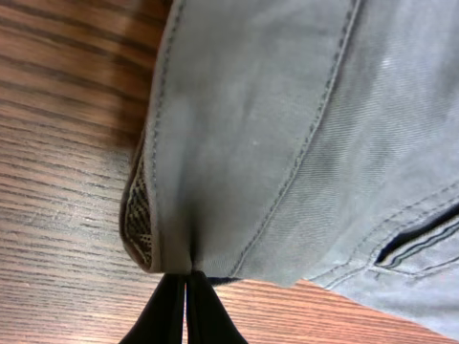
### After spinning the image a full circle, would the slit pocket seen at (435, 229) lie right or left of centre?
Right.

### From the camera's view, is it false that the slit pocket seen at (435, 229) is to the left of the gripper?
Yes.

